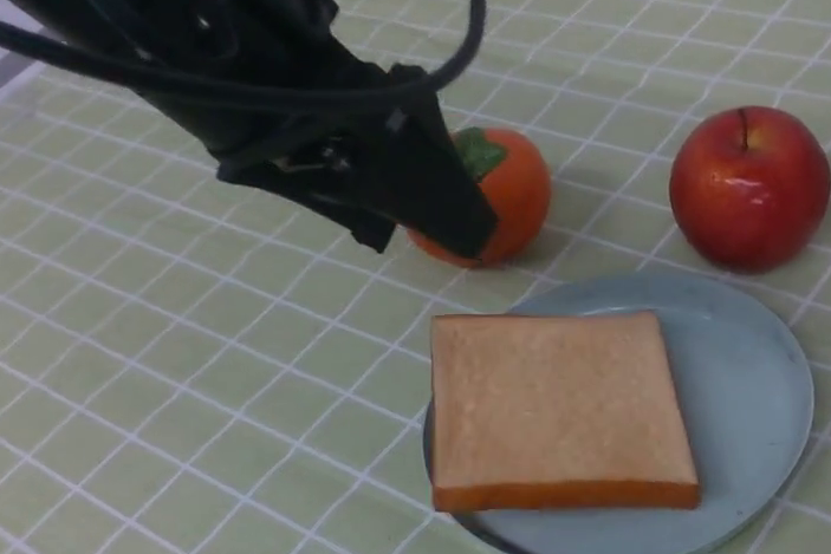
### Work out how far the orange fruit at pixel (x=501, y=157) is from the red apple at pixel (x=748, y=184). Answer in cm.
About 14.6 cm.

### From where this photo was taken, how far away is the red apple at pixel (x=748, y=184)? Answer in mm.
About 520 mm.

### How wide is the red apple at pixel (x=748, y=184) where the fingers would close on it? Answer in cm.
About 7.9 cm.

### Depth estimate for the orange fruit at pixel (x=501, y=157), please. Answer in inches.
About 23.3 in.

